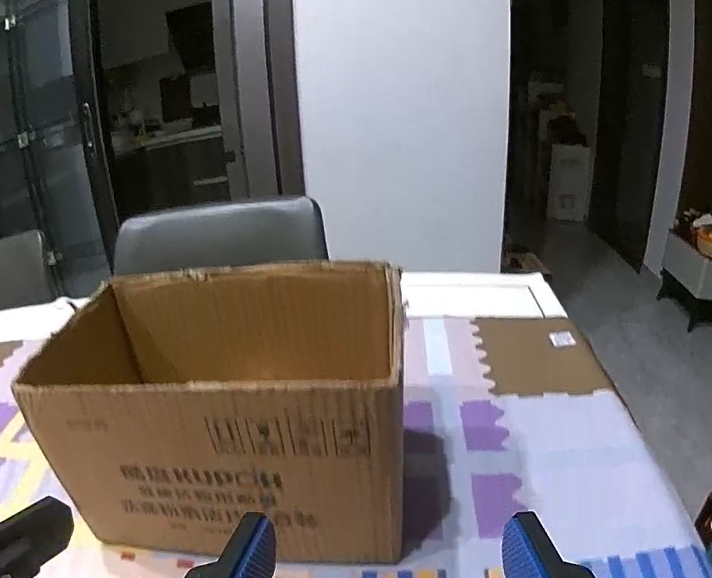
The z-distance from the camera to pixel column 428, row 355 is 502 mm.
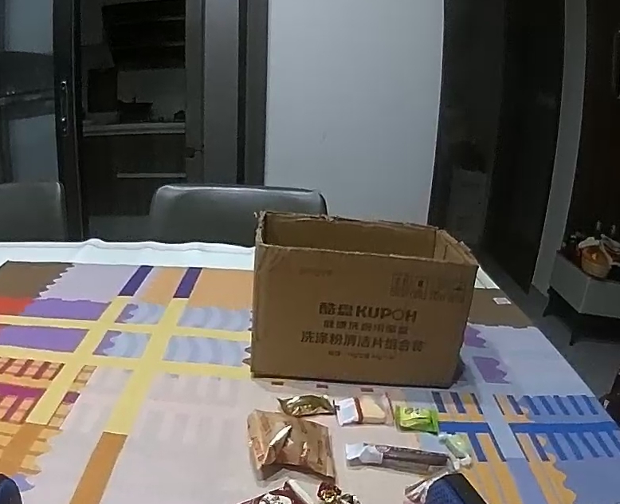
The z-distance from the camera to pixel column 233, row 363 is 550 mm.
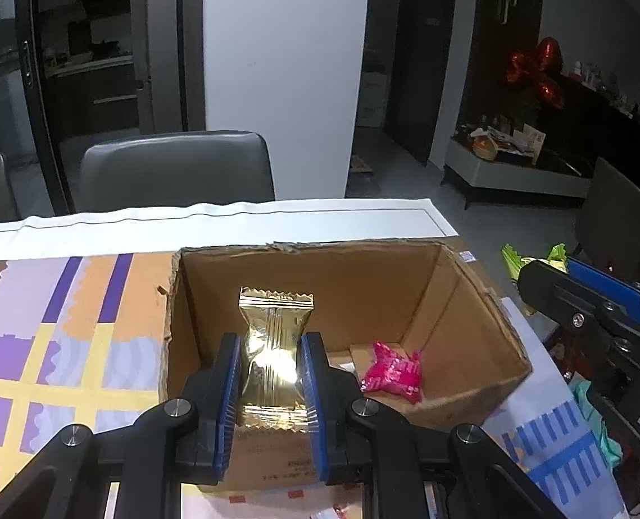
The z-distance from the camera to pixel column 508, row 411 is 327 mm.
